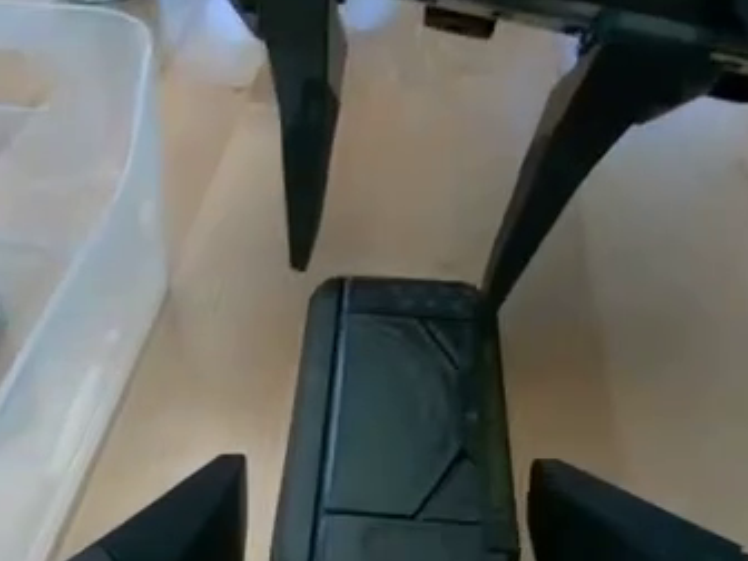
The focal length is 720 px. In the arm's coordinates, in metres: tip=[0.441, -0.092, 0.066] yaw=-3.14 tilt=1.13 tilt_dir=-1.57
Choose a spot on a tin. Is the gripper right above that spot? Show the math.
Tin: pixel (395, 464)
Spot straight below the gripper: (371, 493)
Gap right in the image ≈ 0.002 m
Gap up in the image ≈ -0.005 m, after correcting for the viewing angle (in raw pixels, the point is above the landing spot)
Image right, in the arm's axes = (cos(yaw), sin(yaw)) = (cos(-3.14), sin(-3.14)) = (-1.000, -0.002)
Image up, in the arm's axes = (-sin(yaw), cos(yaw)) = (0.002, -1.000)
Move = gap right · image right + gap up · image up = 0.002 · (-1.000, -0.002) + (-0.005) · (0.002, -1.000) = (-0.002, 0.005) m
Goal = tip + move = (0.441, -0.092) + (-0.002, 0.005) = (0.439, -0.087) m
Distance to move = √((-0.002)² + 0.005²) = 0.005 m
Lined up (within 0.02 m)? 0.005 < 0.02, so yes
